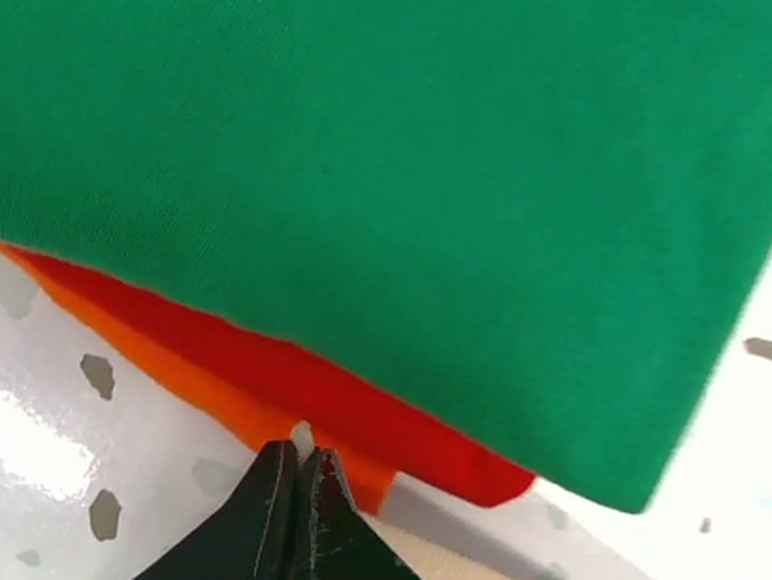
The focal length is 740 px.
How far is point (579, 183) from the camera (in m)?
0.132
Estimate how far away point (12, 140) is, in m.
0.116
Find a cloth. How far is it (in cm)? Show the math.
Pixel: (277, 371)
Edge pixels: (0, 250), (524, 490)
Size in pixels = sqrt((524 - 0)^2 + (490 - 250)^2) = 576 px
Real size: about 13.8 cm
Distance = focal length * real size / size in pixels = 740 * 13.8 / 576 = 17.7 cm
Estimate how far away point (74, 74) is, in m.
0.116
